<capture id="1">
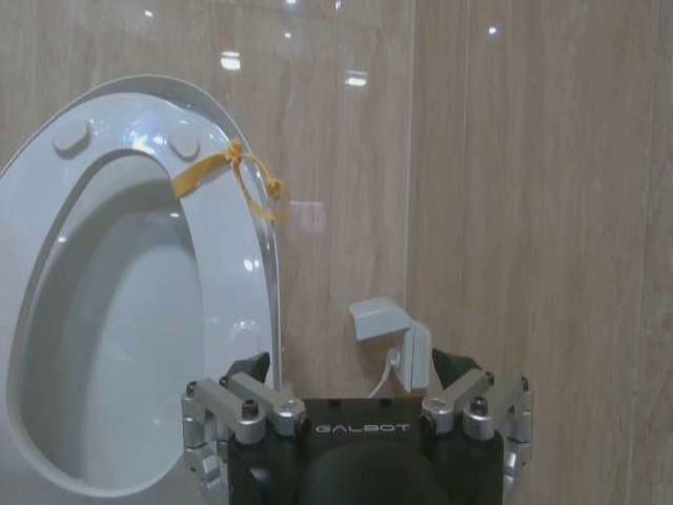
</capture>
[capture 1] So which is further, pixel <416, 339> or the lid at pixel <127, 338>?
Of pixel <416, 339> and the lid at pixel <127, 338>, the more distant from the viewpoint is pixel <416, 339>.
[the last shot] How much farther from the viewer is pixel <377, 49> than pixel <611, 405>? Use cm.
The depth offset of pixel <377, 49> relative to pixel <611, 405> is 50.6 cm.
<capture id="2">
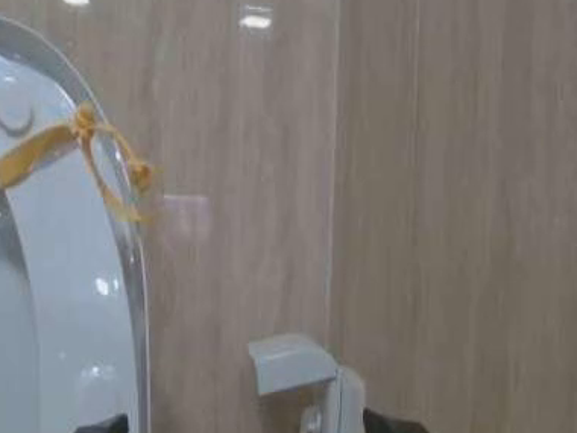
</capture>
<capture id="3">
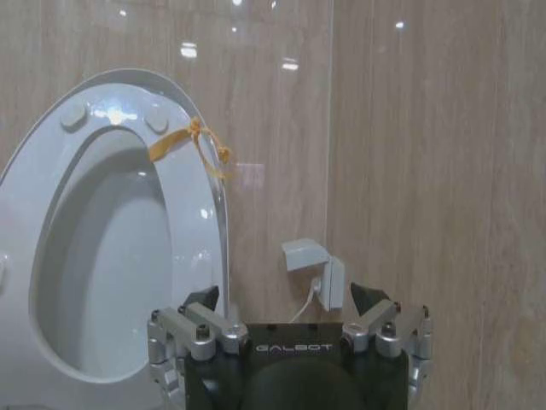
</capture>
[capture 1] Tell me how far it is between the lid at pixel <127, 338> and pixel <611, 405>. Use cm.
The Euclidean distance from the lid at pixel <127, 338> to pixel <611, 405> measures 56.3 cm.
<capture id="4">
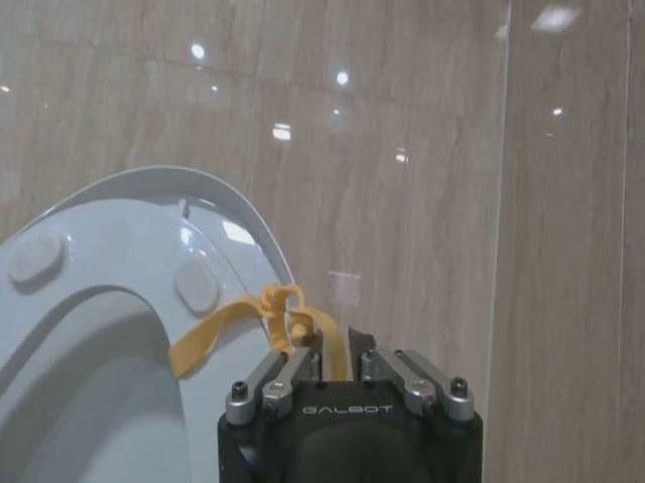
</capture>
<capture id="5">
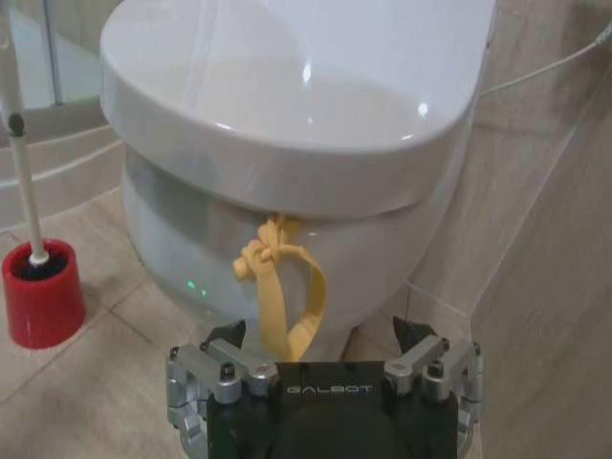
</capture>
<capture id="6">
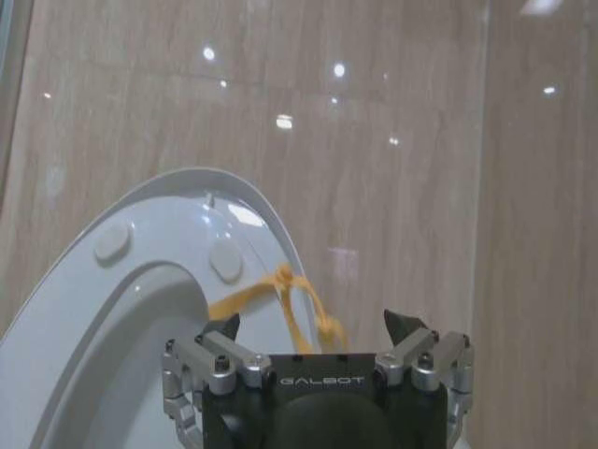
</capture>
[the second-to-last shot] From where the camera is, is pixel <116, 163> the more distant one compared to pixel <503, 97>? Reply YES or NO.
YES.
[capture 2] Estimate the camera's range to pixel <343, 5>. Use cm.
Relative to the camera, pixel <343, 5> sits at a depth of 83.6 cm.
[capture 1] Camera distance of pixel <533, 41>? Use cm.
The distance from the camera to pixel <533, 41> is 40.9 cm.
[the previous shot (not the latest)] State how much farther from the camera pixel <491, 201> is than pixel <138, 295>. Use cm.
The difference in camera distance, pixel <491, 201> minus pixel <138, 295>, is 16.2 cm.
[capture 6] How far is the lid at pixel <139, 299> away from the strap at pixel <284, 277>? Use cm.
The direct distance between the lid at pixel <139, 299> and the strap at pixel <284, 277> works out to 18.1 cm.
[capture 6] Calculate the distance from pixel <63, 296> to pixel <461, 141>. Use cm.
The straight-line distance between pixel <63, 296> and pixel <461, 141> is 71.1 cm.
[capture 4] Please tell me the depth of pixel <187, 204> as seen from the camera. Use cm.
Pixel <187, 204> appears at a camera distance of 35.5 cm.
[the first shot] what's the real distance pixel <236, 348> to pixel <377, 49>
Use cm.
Between pixel <236, 348> and pixel <377, 49>, the distance is 64.1 cm.
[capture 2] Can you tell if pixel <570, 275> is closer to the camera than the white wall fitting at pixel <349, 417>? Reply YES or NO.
YES.
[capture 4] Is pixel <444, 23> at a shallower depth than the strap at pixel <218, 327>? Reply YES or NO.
NO.
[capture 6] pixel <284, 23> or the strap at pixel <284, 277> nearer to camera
In the comparison between pixel <284, 23> and the strap at pixel <284, 277>, the closer to the camera is the strap at pixel <284, 277>.
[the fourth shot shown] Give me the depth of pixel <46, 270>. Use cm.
Pixel <46, 270> has a depth from the camera of 25.8 cm.
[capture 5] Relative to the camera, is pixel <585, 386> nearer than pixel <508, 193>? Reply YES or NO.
YES.
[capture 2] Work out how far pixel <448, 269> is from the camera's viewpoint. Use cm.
Seen from the camera, pixel <448, 269> lies at a depth of 50.3 cm.
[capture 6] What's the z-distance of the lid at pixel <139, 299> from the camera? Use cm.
The lid at pixel <139, 299> is at a depth of 35.3 cm.
